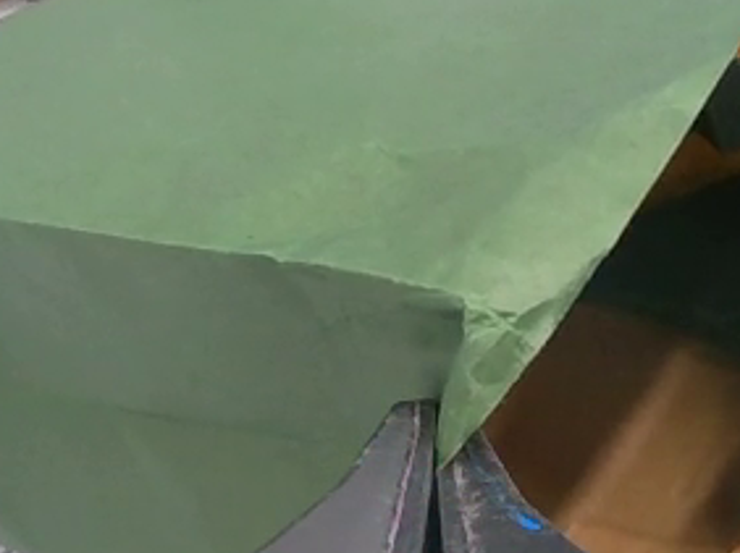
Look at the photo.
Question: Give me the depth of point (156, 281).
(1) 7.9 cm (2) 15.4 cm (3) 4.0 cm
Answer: (2) 15.4 cm

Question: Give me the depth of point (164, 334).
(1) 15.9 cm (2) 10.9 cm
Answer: (1) 15.9 cm

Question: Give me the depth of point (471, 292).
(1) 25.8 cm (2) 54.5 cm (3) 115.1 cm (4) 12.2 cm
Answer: (4) 12.2 cm

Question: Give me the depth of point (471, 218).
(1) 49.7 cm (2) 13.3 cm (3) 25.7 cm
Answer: (2) 13.3 cm

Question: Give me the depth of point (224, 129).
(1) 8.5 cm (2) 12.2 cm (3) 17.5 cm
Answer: (3) 17.5 cm

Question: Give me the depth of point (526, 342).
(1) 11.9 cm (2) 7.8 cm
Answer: (1) 11.9 cm

